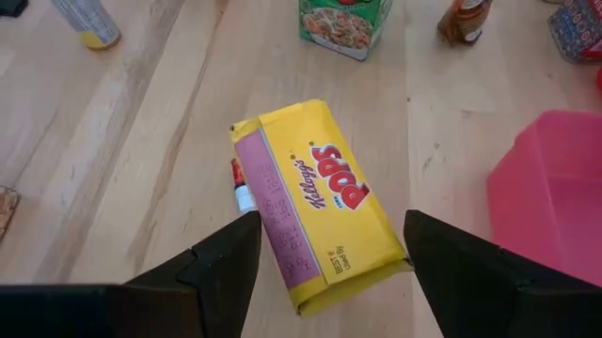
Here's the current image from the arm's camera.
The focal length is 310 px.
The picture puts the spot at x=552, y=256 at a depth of 15.2 cm.
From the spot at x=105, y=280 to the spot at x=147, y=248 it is 3.3 cm.
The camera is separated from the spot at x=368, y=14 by 24.4 cm.
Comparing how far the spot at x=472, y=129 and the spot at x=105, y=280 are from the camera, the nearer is the spot at x=105, y=280.
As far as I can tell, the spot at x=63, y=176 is 24.1 cm from the camera.
